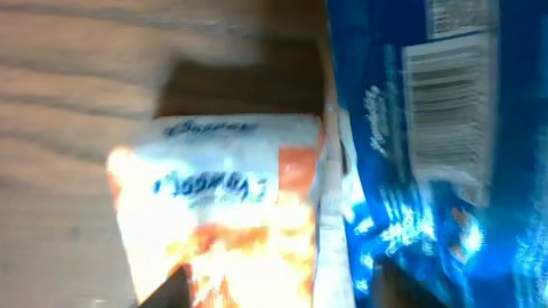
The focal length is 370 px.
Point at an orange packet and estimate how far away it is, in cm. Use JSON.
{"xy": [233, 215], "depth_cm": 9.0}
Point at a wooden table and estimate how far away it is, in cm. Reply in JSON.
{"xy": [51, 88], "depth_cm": 11.8}
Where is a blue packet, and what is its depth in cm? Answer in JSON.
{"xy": [371, 123], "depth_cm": 9.9}
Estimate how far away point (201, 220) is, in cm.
9.1
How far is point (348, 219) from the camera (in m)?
0.13
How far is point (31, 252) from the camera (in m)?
0.15
